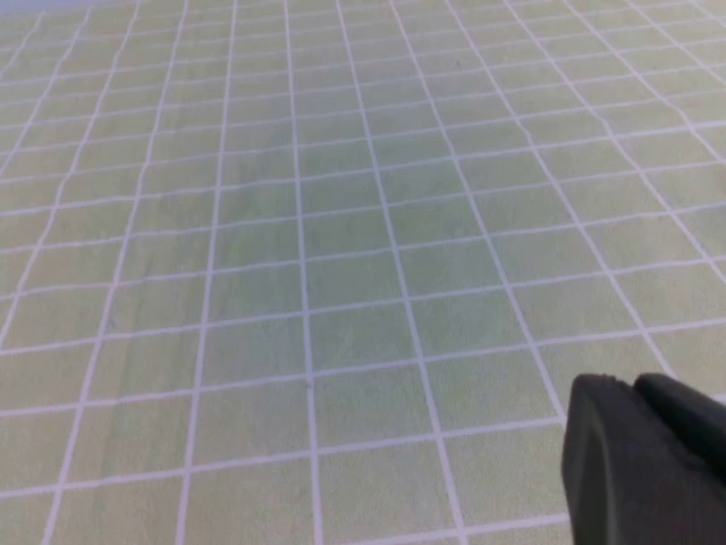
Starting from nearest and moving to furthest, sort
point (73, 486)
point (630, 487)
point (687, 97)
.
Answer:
point (630, 487)
point (73, 486)
point (687, 97)

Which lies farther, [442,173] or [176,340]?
[442,173]

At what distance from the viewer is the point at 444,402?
0.299 meters

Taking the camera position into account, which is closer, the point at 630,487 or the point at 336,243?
the point at 630,487

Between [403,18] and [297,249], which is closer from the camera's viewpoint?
[297,249]

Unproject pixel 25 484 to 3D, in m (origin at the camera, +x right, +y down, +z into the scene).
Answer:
(-0.141, 0.086, 0.292)

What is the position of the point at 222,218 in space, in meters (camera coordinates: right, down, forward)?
(-0.087, -0.040, 0.435)

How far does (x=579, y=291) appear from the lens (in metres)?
0.343

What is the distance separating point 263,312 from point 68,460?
4.50 inches

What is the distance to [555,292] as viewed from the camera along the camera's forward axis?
34.5 cm

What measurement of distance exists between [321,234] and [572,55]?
0.296 m

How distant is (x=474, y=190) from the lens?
427 millimetres

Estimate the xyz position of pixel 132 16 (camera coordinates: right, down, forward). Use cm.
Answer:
(-25.7, -30.1, 78.2)

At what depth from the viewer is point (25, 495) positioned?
28.7cm

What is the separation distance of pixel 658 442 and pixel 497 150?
391 millimetres

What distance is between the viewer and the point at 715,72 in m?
0.509

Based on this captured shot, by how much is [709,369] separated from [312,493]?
0.175m

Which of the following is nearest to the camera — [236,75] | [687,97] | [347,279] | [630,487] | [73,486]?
[630,487]

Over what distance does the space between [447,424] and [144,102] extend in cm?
43.2

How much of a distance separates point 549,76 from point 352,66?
170 millimetres

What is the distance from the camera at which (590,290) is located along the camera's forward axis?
1.126 ft

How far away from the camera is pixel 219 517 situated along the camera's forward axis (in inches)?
10.57

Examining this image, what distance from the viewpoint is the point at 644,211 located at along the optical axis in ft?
1.271
